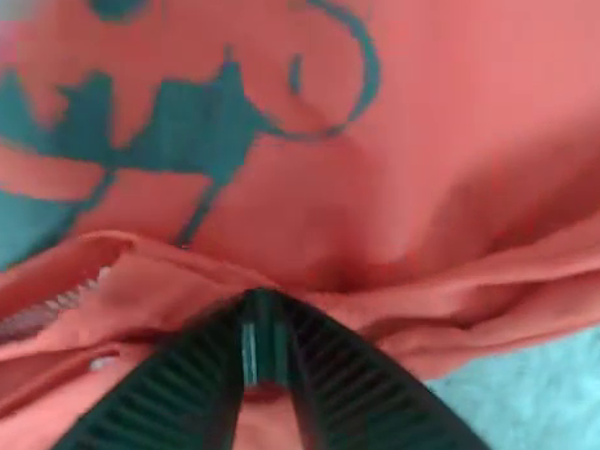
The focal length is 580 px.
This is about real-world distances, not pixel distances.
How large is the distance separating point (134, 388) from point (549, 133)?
0.096 metres

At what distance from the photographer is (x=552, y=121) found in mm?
122

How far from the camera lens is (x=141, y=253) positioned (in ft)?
0.405

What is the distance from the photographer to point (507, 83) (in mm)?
118

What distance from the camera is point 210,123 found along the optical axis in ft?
0.386

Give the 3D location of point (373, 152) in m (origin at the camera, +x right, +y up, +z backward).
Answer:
(0.016, 0.016, -0.124)

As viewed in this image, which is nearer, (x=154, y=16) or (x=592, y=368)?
(x=154, y=16)

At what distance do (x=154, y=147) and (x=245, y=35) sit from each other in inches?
1.15

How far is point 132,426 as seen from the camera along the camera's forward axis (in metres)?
0.090

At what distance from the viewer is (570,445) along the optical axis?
172mm

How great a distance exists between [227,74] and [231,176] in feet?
0.071

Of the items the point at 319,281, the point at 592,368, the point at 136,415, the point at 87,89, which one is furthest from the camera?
the point at 592,368

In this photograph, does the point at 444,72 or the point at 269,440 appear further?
the point at 269,440

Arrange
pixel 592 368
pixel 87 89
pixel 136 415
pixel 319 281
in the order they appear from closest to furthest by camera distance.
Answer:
pixel 136 415 → pixel 87 89 → pixel 319 281 → pixel 592 368

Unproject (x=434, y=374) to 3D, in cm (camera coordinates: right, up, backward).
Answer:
(3.2, -3.6, -14.2)

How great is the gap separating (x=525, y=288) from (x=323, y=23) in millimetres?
75

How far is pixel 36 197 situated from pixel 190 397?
0.053 m

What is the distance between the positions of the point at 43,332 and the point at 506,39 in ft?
0.370

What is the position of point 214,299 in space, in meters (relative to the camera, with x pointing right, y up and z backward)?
(-0.019, -0.017, -0.131)

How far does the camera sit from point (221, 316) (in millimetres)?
119

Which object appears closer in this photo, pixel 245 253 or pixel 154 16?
pixel 154 16

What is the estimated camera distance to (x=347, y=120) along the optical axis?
0.121 meters

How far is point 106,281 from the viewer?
4.91 inches
